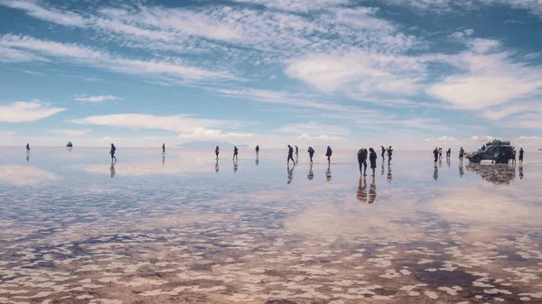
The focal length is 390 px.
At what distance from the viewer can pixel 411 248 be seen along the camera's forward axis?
29.9 ft

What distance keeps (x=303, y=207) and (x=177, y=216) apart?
4971mm

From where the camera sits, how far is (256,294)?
245 inches

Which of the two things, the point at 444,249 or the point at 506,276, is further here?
the point at 444,249

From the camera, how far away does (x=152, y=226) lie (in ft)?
37.8

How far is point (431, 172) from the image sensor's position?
3644 cm

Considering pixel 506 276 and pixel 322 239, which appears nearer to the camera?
pixel 506 276

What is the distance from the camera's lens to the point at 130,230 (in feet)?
36.2

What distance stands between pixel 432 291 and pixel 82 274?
6191mm

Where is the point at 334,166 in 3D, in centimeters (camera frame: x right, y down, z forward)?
(792, 180, 4806)

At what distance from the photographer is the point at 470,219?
1277 cm

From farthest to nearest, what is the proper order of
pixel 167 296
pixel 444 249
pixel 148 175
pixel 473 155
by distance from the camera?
pixel 473 155
pixel 148 175
pixel 444 249
pixel 167 296

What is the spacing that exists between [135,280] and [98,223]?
19.3 ft

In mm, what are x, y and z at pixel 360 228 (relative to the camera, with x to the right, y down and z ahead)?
(2627, 2244, 11289)

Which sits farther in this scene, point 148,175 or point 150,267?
point 148,175

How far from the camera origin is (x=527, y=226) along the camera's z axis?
1157cm

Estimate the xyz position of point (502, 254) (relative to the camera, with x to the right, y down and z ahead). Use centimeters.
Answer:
(512, 227, 853)

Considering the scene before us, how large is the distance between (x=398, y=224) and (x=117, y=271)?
27.3 feet

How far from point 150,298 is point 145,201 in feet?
36.5

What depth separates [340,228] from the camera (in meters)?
11.3

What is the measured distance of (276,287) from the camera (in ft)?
21.5

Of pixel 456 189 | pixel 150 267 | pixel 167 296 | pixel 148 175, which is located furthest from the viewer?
pixel 148 175

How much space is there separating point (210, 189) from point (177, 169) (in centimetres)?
1967
